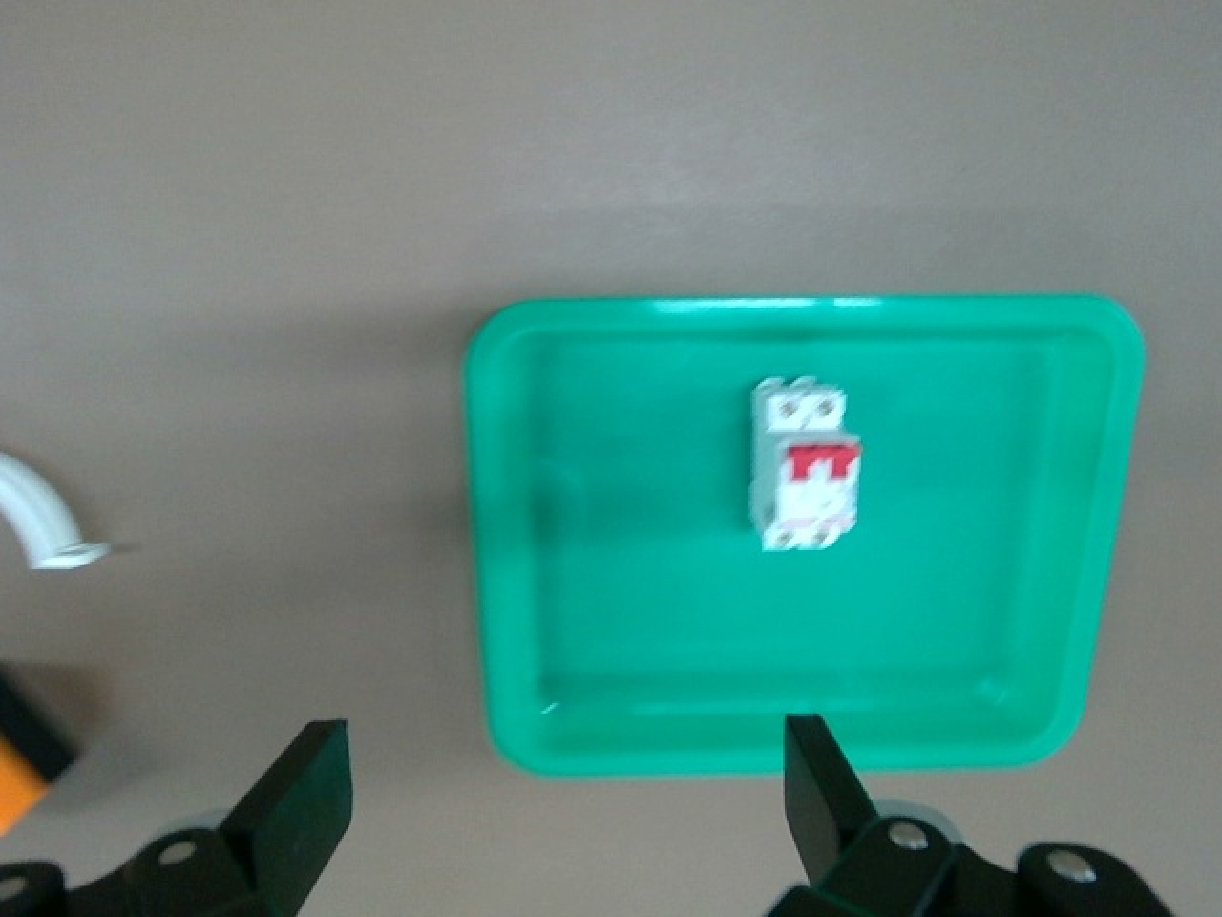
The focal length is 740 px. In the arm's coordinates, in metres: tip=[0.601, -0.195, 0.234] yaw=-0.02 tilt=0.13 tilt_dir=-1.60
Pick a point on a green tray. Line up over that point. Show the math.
Green tray: pixel (652, 644)
Going straight down, the gripper lands at: (590, 462)
Offset right in the image ≈ 0.032 m
Offset up in the image ≈ -0.109 m
Image right, in the arm's axes = (cos(yaw), sin(yaw)) = (cos(-0.02), sin(-0.02)) = (1.000, -0.020)
Image up, in the arm's axes = (-sin(yaw), cos(yaw)) = (0.020, 1.000)
Move = offset right × image right + offset up × image up = 0.032 × (1.000, -0.020) + (-0.109) × (0.020, 1.000) = (0.030, -0.110) m
Goal = tip + move = (0.601, -0.195) + (0.030, -0.110) = (0.631, -0.305) m
Distance to move = √(0.030² + (-0.110)²) = 0.114 m
Lined up to begin with (within 0.02 m)? 0.114 ≥ 0.02, so no
